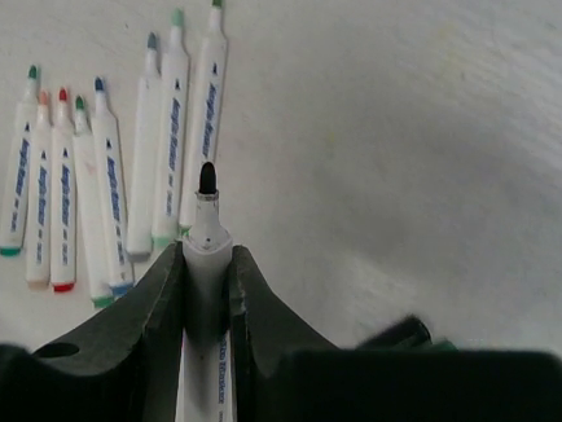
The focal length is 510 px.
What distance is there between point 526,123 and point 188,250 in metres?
0.134

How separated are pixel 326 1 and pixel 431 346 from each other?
14.7 cm

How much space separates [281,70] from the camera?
219 millimetres

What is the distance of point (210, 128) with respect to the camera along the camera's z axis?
231mm

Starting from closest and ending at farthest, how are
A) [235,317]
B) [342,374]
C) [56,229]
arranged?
[342,374] < [235,317] < [56,229]

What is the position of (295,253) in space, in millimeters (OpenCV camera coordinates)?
(6, 19, 230)

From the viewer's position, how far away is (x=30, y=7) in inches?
10.26

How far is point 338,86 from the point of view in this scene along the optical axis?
212 millimetres

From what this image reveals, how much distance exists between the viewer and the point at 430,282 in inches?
8.33

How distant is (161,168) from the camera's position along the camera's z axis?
237 mm

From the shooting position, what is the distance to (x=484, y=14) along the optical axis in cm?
19.0

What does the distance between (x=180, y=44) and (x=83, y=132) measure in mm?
70

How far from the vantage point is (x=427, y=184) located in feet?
0.676

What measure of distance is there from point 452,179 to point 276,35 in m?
0.094

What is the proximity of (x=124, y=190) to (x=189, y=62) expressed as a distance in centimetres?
7.4

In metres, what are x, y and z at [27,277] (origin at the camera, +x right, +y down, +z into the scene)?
(-0.145, 0.038, 0.277)

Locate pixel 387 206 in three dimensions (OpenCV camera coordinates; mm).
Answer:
(43, -2, 213)

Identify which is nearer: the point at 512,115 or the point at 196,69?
the point at 512,115

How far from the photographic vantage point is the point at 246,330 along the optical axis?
0.086m

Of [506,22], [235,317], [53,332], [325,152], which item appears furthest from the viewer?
[53,332]

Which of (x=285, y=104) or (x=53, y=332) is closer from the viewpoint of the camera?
(x=285, y=104)

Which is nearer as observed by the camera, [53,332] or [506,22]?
[506,22]
